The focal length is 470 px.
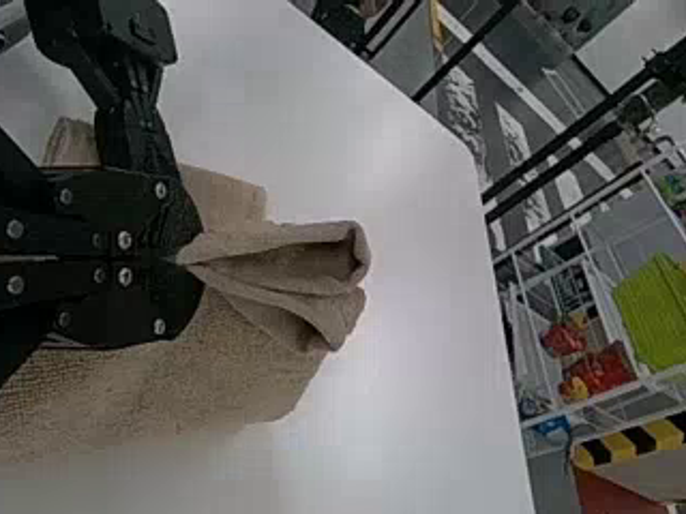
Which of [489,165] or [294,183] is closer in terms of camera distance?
[294,183]

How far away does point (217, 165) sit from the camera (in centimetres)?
44.4

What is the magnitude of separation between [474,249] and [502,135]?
3.880 meters

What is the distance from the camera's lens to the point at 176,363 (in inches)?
11.28

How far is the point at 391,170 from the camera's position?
2.148ft

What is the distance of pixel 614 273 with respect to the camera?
182.5 cm

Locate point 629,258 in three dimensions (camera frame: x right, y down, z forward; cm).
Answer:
(112.0, 0.4, 176.5)

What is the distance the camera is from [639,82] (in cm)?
174.8

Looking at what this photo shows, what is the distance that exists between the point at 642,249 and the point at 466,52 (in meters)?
1.039

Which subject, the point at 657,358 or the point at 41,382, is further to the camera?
the point at 657,358

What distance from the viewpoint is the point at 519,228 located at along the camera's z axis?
125.46 inches

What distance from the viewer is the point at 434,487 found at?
40.0 centimetres

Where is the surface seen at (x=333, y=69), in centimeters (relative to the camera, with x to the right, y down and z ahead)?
(-1.4, -28.6, 70.7)

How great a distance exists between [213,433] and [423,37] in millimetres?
4443

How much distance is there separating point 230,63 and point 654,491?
2.704m

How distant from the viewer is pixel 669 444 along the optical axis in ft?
5.826

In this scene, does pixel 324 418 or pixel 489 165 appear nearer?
pixel 324 418

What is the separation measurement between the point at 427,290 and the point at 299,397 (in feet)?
0.854

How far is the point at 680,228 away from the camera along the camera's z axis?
1364mm

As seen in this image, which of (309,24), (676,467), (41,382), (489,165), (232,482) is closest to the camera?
(41,382)

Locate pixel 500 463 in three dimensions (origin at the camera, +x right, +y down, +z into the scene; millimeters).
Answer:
(161, 212, 469)

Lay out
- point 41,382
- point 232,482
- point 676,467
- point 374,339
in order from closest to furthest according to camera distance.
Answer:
1. point 41,382
2. point 232,482
3. point 374,339
4. point 676,467

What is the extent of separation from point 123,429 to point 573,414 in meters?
1.494
